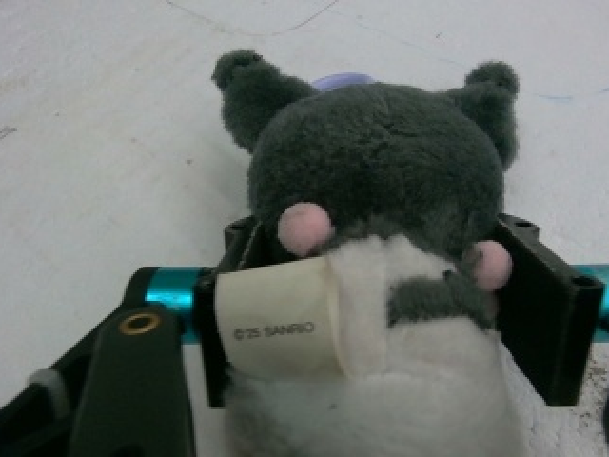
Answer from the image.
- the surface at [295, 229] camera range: 74 millimeters
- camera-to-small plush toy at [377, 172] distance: 73 millimeters
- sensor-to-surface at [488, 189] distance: 77 millimeters
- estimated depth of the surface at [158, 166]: 153 millimeters
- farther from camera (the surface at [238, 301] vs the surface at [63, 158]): the surface at [63, 158]
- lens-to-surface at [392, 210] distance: 72 millimeters
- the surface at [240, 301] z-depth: 66 millimeters
